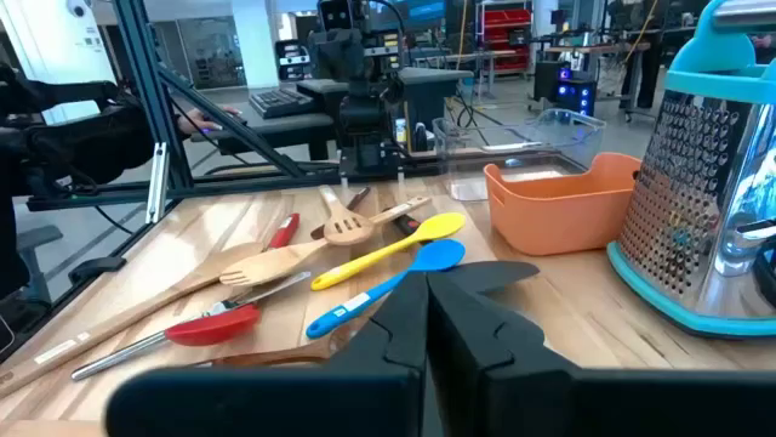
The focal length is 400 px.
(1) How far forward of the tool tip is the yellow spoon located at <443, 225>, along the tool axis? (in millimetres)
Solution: The along-axis distance from the fingertips to the yellow spoon located at <443, 225> works out to 355 millimetres.
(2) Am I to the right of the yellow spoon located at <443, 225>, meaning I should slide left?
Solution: no
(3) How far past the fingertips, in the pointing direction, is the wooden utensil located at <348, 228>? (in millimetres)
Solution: In the gripper's forward direction, the gap from the tips to the wooden utensil located at <348, 228> measures 360 millimetres.
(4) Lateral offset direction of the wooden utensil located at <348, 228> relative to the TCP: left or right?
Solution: To line up with the wooden utensil located at <348, 228>, the gripper must shift left.
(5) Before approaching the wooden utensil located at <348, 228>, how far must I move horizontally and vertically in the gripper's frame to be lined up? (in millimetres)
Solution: Aligning the claw with the wooden utensil located at <348, 228> in the end effector's frame takes 61 millimetres left and 127 millimetres down.
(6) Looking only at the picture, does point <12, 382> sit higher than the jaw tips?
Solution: No.
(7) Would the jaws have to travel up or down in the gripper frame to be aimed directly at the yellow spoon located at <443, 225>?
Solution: For pointing at the yellow spoon located at <443, 225>, the required vertical shift in the gripper frame is down.
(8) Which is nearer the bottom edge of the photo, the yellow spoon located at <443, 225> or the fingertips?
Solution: The fingertips are closer to the bottom edge than the yellow spoon located at <443, 225>.
